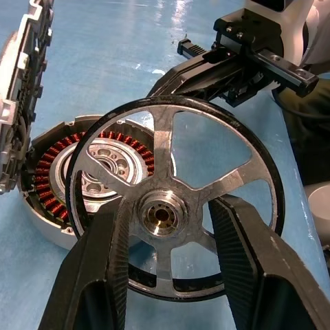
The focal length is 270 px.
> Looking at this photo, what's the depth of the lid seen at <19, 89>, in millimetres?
Around 104 millimetres.
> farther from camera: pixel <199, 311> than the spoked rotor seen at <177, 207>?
yes
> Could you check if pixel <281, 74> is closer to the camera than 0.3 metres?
yes
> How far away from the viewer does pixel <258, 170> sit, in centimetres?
Close to 9.2 centimetres.
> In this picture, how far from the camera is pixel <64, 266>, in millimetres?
Close to 64 millimetres.
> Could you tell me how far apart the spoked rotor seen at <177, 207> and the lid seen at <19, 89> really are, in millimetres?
77 millimetres or so.
